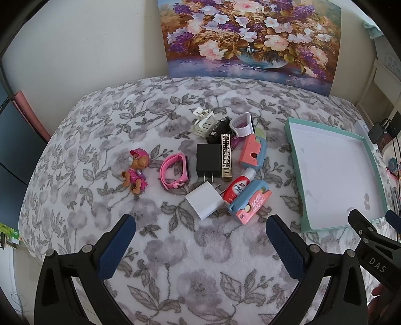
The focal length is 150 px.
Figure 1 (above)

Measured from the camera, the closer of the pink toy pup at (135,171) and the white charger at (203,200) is the white charger.
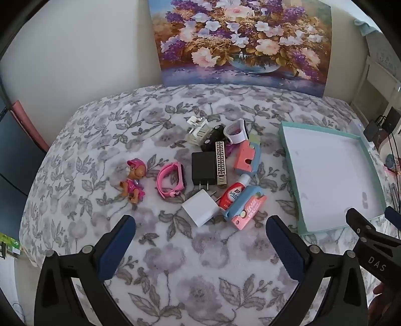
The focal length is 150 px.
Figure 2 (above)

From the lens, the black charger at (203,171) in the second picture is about 250 millimeters away.
